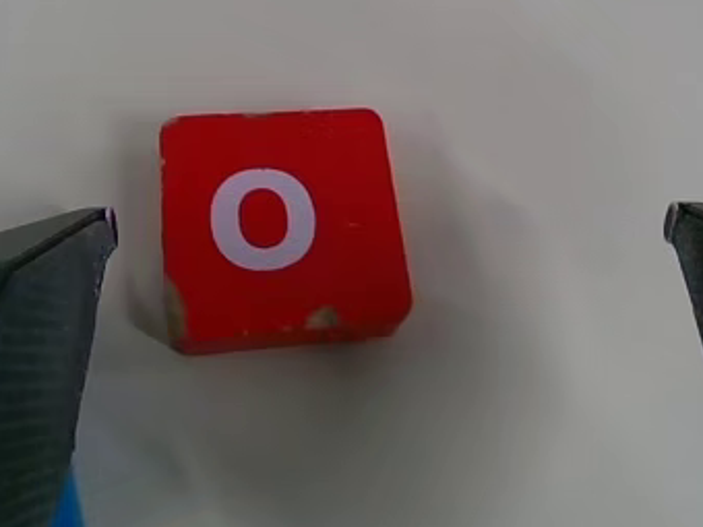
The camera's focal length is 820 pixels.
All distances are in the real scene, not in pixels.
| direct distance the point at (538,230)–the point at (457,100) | 2.6 cm. |
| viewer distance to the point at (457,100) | 13.4 cm. |
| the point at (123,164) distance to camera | 12.2 cm. |
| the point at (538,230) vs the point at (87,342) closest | The point at (87,342). |
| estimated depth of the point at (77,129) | 12.2 cm. |
